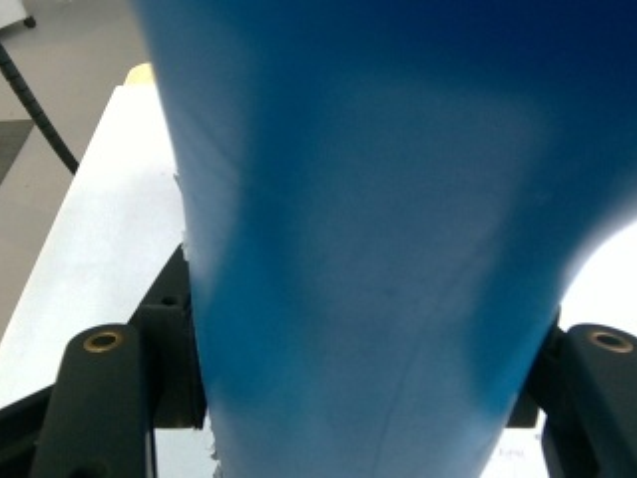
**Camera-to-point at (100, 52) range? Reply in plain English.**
Along the camera's viewing axis, the point at (100, 52) is 2072 millimetres out.

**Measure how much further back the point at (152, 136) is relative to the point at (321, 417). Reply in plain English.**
The difference in camera distance, the point at (152, 136) minus the point at (321, 417), is 292 millimetres.

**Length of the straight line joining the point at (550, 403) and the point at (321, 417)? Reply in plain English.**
A straight line from the point at (550, 403) to the point at (321, 417) would be 39 millimetres long.

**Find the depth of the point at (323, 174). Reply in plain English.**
From the viewpoint of this photo, the point at (323, 174) is 46 millimetres away.

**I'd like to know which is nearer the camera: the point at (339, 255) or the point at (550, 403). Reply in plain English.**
Between the point at (339, 255) and the point at (550, 403), the one more in the foreground is the point at (339, 255).

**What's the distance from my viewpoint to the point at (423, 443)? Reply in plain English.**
The camera is separated from the point at (423, 443) by 71 millimetres.

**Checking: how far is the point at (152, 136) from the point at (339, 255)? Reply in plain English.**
The distance from the point at (152, 136) to the point at (339, 255) is 351 millimetres.

